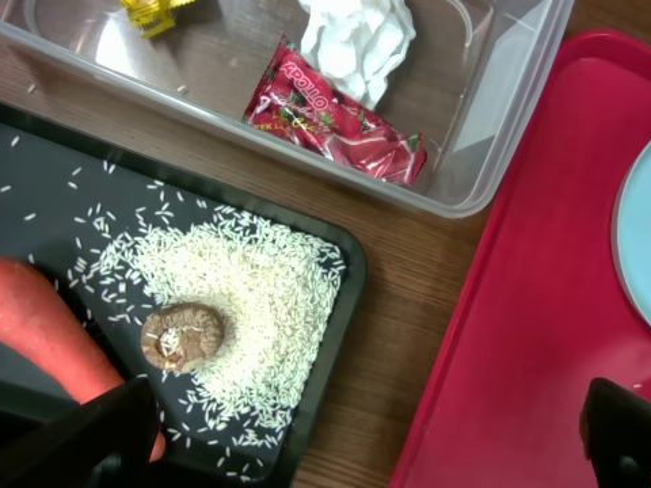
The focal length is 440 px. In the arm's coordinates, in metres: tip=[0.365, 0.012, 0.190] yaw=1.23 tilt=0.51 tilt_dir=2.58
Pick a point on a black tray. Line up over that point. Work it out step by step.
Black tray: at (0, 397)
Spot straight below the gripper: (335, 307)
Error right in the picture ≈ -0.201 m
Error up in the picture ≈ -0.055 m
Picture right, in the arm's axes = (cos(yaw), sin(yaw)) = (cos(1.23), sin(1.23)) = (0.334, 0.942)
Picture up, in the arm's axes = (-sin(yaw), cos(yaw)) = (-0.942, 0.334)
Move = error right × picture right + error up × picture up = -0.201 × (0.334, 0.942) + (-0.055) × (-0.942, 0.334) = (-0.015, -0.208) m
Goal = tip + move = (0.365, 0.012) + (-0.015, -0.208) = (0.350, -0.196) m
Distance to move = √((-0.015)² + (-0.208)²) = 0.209 m
Lined up before the move (within 0.02 m)? 0.209 ≥ 0.02, so no
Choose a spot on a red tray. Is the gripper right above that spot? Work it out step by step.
Red tray: at (549, 331)
Spot straight below the gripper: (335, 307)
Error right in the picture ≈ 0.153 m
Error up in the picture ≈ -0.018 m
Picture right, in the arm's axes = (cos(yaw), sin(yaw)) = (cos(1.23), sin(1.23)) = (0.334, 0.942)
Picture up, in the arm's axes = (-sin(yaw), cos(yaw)) = (-0.942, 0.334)
Move = error right × picture right + error up × picture up = 0.153 × (0.334, 0.942) + (-0.018) × (-0.942, 0.334) = (0.068, 0.138) m
Goal = tip + move = (0.365, 0.012) + (0.068, 0.138) = (0.433, 0.150) m
Distance to move = √(0.068² + 0.138²) = 0.154 m
Lined up (within 0.02 m)? 0.154 ≥ 0.02, so no
